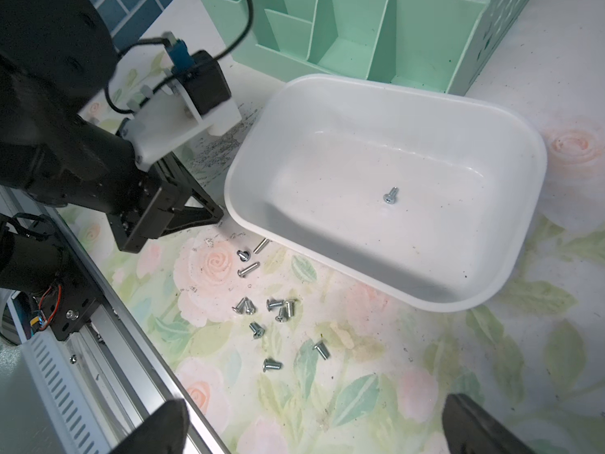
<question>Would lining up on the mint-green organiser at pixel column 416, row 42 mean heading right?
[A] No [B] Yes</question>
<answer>B</answer>
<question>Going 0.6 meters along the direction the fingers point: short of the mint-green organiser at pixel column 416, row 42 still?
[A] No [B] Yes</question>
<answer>A</answer>
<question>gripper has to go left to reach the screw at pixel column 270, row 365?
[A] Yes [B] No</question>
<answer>A</answer>
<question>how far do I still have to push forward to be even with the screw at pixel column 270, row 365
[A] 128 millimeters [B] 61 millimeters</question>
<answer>A</answer>
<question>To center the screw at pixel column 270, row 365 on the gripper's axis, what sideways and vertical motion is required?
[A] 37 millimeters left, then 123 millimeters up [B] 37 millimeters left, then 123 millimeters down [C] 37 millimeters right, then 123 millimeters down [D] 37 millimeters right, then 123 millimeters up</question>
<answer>B</answer>
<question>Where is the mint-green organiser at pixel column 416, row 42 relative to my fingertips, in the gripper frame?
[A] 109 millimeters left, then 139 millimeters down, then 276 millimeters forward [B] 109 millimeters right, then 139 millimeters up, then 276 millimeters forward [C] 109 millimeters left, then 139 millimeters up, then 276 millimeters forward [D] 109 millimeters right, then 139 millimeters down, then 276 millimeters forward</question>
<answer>B</answer>
